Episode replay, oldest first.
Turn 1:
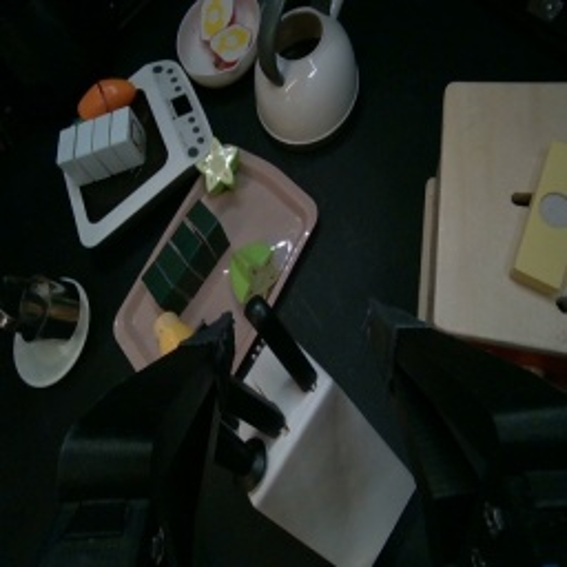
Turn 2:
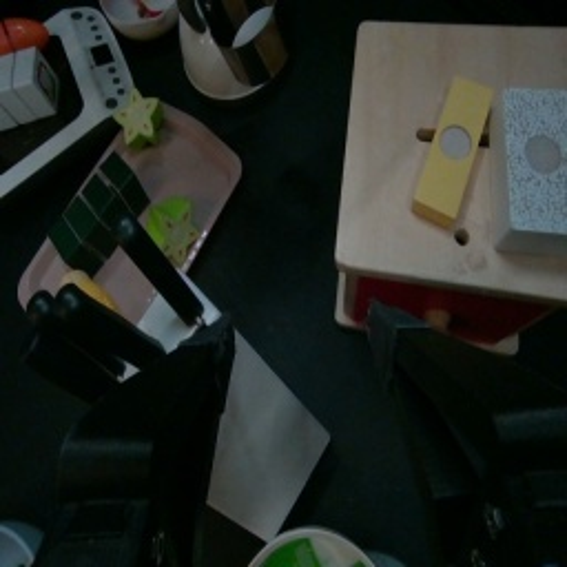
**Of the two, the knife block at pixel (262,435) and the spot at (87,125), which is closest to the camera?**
the knife block at pixel (262,435)

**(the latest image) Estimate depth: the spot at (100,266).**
roughly 35 cm

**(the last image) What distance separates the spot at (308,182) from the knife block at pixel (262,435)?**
roughly 20 cm

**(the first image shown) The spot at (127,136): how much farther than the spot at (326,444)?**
roughly 18 cm

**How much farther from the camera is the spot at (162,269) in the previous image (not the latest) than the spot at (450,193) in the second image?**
16 cm

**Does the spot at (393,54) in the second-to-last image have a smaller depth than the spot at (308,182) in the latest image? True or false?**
false

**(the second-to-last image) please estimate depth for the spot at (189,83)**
roughly 45 cm

